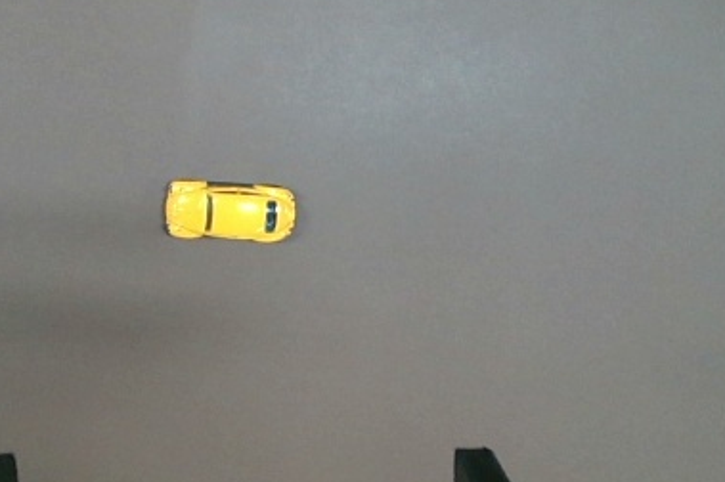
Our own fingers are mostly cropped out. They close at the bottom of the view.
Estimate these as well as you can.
In camera coordinates, the yellow beetle car at (255, 213) has a depth of 0.584 metres.
